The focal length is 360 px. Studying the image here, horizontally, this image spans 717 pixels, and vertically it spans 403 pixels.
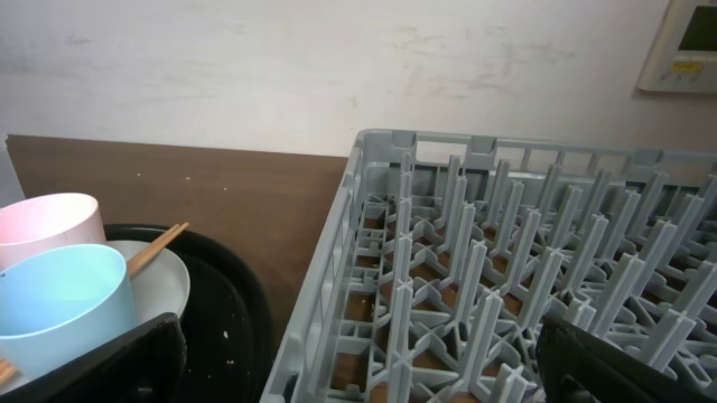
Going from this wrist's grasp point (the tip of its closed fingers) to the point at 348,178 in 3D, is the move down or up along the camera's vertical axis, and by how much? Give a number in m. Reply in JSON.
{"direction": "up", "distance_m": 0.055}

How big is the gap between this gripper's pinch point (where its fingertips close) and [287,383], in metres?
0.096

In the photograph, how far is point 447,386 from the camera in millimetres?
249

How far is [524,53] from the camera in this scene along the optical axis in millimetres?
525

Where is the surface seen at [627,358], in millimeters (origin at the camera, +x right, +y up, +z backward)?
(52, -30, -69)

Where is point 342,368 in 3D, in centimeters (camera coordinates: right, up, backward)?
(-1.0, -12.6, -27.2)

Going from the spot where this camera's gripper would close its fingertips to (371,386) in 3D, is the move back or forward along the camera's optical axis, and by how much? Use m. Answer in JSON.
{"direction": "forward", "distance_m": 0.153}

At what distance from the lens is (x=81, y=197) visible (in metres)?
0.309

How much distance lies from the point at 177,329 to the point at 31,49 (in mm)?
775

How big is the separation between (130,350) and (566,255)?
40.3 cm

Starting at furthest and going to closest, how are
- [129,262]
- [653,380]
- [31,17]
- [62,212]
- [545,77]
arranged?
[31,17]
[545,77]
[129,262]
[62,212]
[653,380]

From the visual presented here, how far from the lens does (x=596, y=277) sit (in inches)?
13.69

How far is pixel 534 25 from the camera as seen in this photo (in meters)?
0.507

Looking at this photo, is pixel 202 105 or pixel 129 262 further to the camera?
pixel 202 105

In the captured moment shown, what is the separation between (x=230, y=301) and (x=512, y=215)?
285 mm

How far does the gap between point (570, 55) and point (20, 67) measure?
90.0 cm

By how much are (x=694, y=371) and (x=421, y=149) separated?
13.26 inches

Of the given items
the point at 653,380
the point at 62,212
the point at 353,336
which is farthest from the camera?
the point at 62,212

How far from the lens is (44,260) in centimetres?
23.8

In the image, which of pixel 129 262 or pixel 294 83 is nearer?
pixel 129 262

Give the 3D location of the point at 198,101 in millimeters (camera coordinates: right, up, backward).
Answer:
(-268, 170, -619)

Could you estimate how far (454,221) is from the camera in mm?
377

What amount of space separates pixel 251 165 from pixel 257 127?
0.076 metres

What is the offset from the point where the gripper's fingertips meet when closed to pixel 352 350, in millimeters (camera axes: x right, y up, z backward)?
(-2, -81, -185)

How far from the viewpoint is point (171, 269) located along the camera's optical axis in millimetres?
344

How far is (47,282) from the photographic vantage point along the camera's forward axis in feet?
0.788
